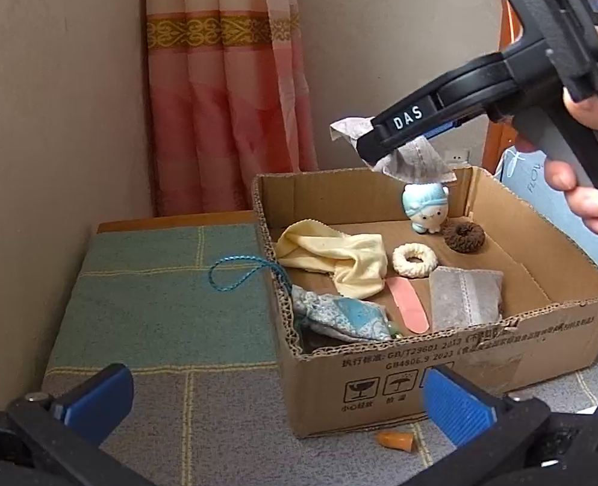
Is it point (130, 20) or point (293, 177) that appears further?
point (130, 20)

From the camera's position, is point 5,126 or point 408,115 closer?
point 408,115

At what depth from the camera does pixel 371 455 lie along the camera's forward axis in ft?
0.832

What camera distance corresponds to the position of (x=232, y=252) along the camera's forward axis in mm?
441

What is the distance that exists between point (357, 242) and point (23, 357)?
0.286 m

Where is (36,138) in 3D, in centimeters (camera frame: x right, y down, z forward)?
(-22.4, -9.3, 33.2)

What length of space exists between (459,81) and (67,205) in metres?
0.372

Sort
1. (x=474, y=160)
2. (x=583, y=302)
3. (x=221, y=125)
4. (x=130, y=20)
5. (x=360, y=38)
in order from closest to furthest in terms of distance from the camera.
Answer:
(x=583, y=302) → (x=130, y=20) → (x=221, y=125) → (x=360, y=38) → (x=474, y=160)

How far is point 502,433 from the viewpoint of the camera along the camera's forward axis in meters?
0.077

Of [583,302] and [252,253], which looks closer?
[583,302]

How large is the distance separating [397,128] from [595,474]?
0.627ft

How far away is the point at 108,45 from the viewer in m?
0.537

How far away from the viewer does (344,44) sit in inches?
45.91

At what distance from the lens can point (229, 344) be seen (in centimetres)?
33.4

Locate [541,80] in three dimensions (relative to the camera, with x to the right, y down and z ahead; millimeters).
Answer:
(116, -78, 182)

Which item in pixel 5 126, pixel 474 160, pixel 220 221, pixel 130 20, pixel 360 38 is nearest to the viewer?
pixel 5 126

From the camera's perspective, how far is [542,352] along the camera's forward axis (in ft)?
0.883

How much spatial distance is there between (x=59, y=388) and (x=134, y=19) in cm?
64.1

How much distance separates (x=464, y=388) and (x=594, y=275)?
0.265m

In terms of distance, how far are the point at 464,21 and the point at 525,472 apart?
4.534 feet

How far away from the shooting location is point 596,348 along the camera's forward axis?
0.289m

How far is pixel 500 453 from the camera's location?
0.070 m

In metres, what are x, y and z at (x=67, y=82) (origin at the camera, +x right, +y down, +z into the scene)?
(-0.237, -0.169, 0.399)
